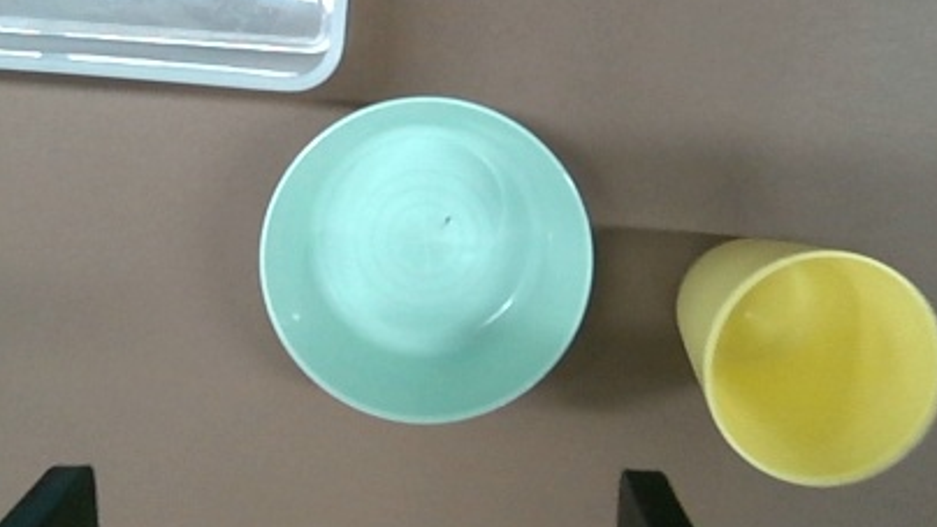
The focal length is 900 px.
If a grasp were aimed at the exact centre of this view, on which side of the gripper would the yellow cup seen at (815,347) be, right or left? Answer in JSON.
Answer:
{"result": "right"}
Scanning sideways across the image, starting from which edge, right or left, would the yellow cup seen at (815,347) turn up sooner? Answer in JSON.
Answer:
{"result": "right"}
